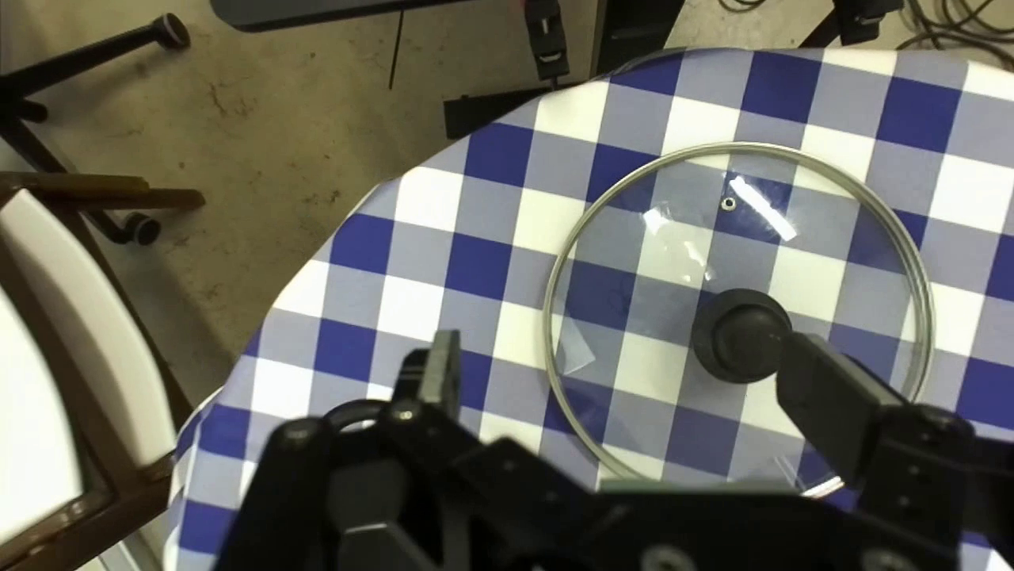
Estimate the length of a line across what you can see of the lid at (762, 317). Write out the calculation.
Real size ≈ 25.6 cm
Opposite edges: (545, 301), (932, 330)
Size in pixels = √((932 - 545)² + (330 - 301)²) = 388 px
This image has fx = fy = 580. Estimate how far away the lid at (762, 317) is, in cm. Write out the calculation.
Depth = focal length · real size / size in pixels = 580 · 25.6 / 388 = 38.3 cm
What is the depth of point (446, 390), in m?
0.128
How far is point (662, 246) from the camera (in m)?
0.406
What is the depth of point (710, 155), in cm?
39.6
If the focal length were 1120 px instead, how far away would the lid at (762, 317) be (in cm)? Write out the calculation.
Depth = focal length · real size / size in pixels = 1120 · 25.6 / 388 = 73.9 cm
